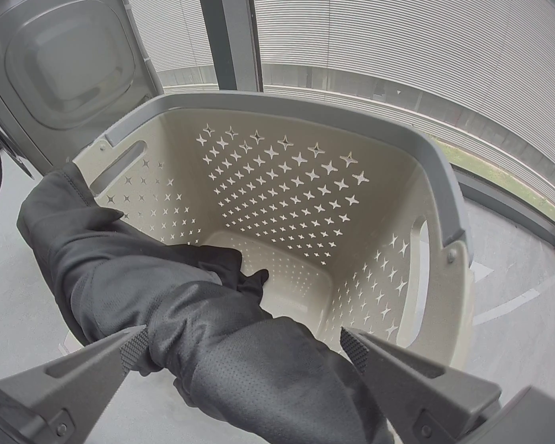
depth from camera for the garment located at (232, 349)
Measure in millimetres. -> Around 96mm.
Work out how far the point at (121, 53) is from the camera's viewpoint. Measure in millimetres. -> Around 316mm.
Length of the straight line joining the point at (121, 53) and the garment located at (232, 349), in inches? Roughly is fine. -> Around 25in.
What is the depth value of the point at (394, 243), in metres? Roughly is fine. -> Around 0.21m.
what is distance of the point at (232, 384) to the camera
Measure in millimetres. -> Around 83mm.
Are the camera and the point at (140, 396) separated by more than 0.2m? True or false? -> True.
